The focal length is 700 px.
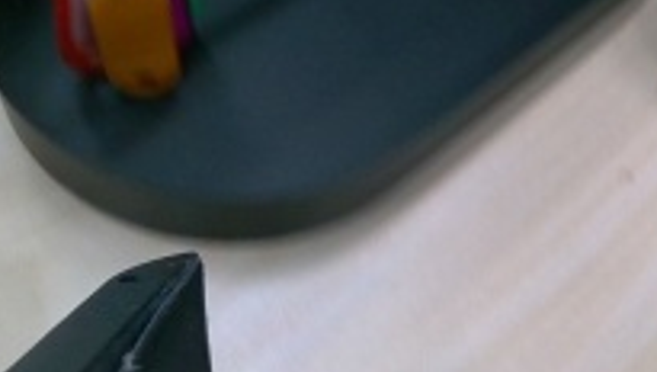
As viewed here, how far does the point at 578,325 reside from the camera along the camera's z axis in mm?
212

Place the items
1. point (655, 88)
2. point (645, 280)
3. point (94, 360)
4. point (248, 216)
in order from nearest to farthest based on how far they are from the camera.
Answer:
point (94, 360) → point (248, 216) → point (645, 280) → point (655, 88)

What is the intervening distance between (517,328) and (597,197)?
0.06 meters

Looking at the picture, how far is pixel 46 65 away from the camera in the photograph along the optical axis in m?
0.24

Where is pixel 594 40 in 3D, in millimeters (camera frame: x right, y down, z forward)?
(108, -59, 277)

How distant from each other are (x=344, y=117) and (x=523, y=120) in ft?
0.22

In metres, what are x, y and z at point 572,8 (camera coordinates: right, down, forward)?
(0.100, -0.073, 0.283)

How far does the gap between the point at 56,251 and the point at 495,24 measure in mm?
177

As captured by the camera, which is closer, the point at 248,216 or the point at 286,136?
the point at 248,216

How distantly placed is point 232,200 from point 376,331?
2.26 inches

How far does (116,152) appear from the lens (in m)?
0.23

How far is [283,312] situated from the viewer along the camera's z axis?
0.20 meters

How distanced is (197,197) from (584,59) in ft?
0.55

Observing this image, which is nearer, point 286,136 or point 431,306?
point 431,306

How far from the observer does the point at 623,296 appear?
0.22 metres

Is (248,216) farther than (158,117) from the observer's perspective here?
No

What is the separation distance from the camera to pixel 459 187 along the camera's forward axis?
23.3cm

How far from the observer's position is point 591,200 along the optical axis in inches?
9.33

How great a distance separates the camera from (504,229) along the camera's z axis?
0.745ft

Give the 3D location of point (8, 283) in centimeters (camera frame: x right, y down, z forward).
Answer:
(-8.8, 2.8, 20.1)

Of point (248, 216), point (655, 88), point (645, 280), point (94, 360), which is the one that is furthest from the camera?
point (655, 88)

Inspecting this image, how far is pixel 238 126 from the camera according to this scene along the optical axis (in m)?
0.23

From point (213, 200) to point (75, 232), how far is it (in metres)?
0.05
